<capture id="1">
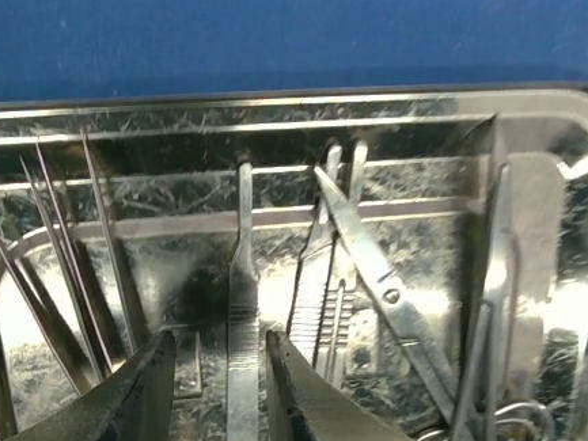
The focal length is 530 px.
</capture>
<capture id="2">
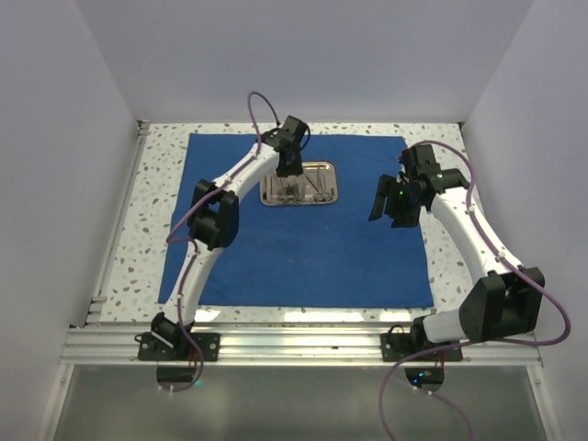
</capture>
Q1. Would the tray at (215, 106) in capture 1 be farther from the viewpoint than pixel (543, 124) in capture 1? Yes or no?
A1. no

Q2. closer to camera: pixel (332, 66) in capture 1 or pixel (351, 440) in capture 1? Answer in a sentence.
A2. Of the two, pixel (332, 66) in capture 1 and pixel (351, 440) in capture 1, the one nearest the camera is pixel (351, 440) in capture 1.

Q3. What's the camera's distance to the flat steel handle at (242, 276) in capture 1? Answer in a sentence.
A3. From where the picture was taken, the flat steel handle at (242, 276) in capture 1 is about 16.0cm away.

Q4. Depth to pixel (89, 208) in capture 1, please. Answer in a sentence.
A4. Measured from the camera, pixel (89, 208) in capture 1 is 14.6cm away.

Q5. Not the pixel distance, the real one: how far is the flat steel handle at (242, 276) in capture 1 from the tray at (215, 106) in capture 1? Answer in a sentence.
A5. Taking depth into account, the flat steel handle at (242, 276) in capture 1 and the tray at (215, 106) in capture 1 are 5.1cm apart.

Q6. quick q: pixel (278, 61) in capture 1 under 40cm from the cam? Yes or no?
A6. yes

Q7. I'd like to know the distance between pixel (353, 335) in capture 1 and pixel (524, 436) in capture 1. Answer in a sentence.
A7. The straight-line distance between pixel (353, 335) in capture 1 and pixel (524, 436) in capture 1 is 8.1cm.

